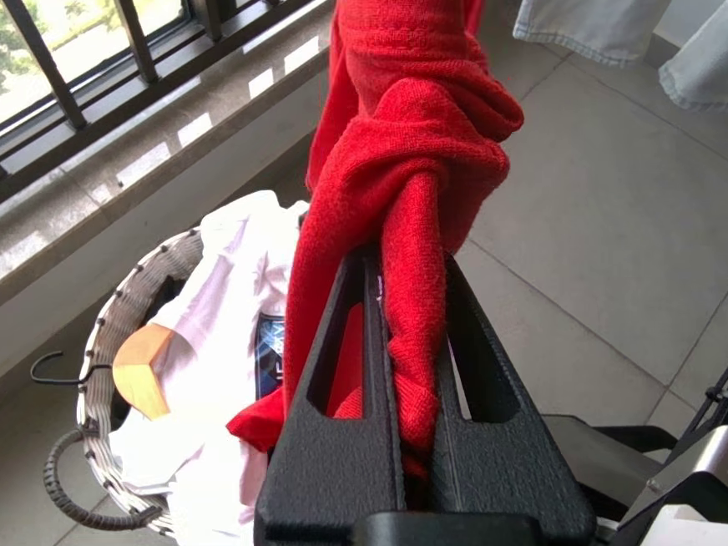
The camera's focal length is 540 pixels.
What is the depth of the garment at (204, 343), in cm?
62.1
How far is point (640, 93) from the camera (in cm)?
133.3
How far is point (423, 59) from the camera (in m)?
0.10
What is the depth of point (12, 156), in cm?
74.2
